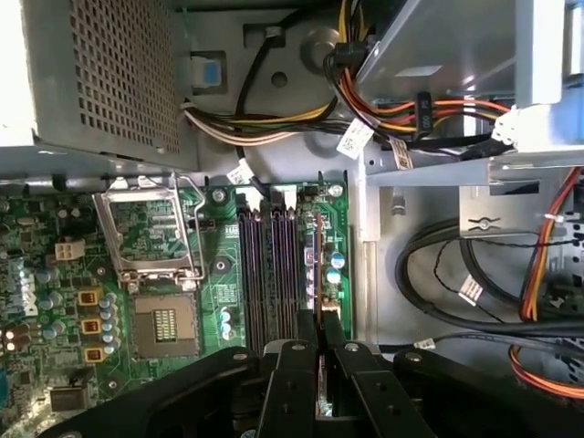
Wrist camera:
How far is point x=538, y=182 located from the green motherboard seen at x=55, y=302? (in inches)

11.3

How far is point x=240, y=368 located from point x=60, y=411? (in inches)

8.0

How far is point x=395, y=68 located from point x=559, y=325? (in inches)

6.8

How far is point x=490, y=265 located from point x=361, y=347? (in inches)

6.5

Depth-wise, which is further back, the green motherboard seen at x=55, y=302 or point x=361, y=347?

green motherboard seen at x=55, y=302

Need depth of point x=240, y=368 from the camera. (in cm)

10.4

